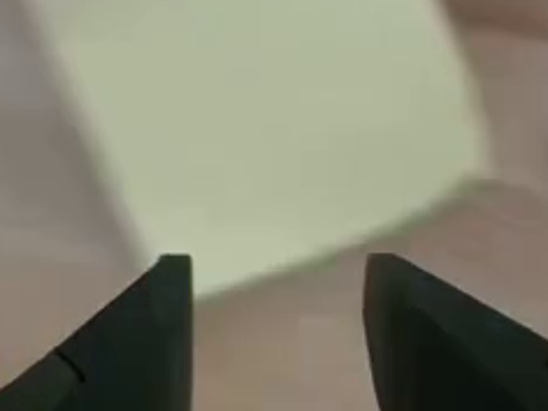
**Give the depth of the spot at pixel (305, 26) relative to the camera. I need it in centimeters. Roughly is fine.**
Approximately 16 centimeters.

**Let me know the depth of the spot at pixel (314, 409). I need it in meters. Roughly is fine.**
Estimated at 0.20 meters.

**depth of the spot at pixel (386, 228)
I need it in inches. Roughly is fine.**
Roughly 7 inches.

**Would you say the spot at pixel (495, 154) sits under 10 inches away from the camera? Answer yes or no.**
Yes.

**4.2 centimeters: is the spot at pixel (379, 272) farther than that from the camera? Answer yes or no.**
Yes.

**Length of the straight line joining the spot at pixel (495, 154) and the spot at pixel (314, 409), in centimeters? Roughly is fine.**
Somewhere around 8 centimeters.

